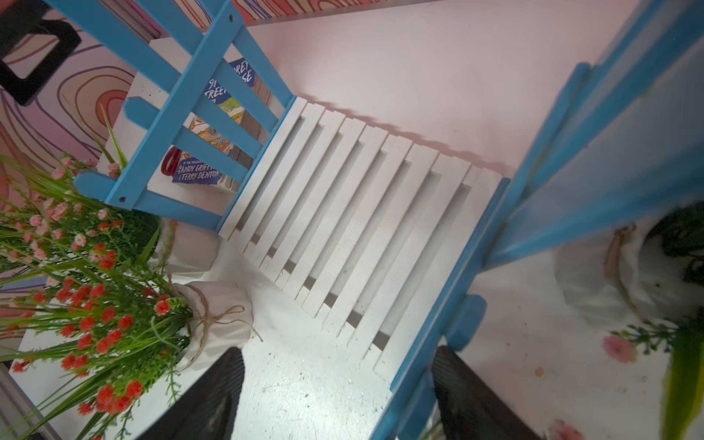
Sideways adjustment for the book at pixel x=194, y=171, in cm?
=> Left by 22.2 cm
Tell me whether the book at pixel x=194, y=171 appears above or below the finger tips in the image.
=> Above
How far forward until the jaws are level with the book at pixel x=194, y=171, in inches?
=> 11.7 in
